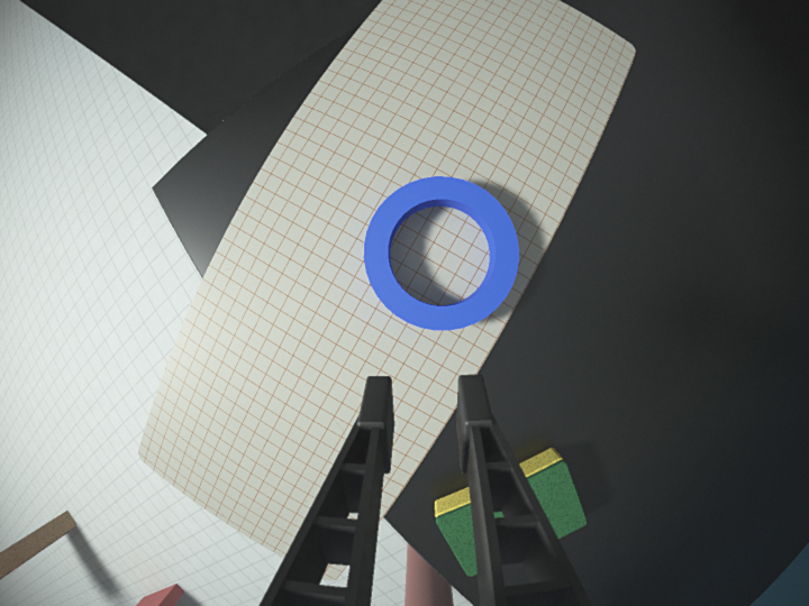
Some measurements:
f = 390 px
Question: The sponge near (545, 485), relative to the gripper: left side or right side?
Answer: Right for the sponge near (545, 485).

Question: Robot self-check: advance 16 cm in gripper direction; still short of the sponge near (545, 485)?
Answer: no

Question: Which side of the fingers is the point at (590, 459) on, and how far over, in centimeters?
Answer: About 15.1 cm right, I think.

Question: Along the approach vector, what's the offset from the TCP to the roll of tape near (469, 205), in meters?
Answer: Roughly 0.178 m.

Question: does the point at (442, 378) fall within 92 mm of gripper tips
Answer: no

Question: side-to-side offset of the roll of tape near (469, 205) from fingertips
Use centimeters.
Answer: Best guess: 3.3 cm right.

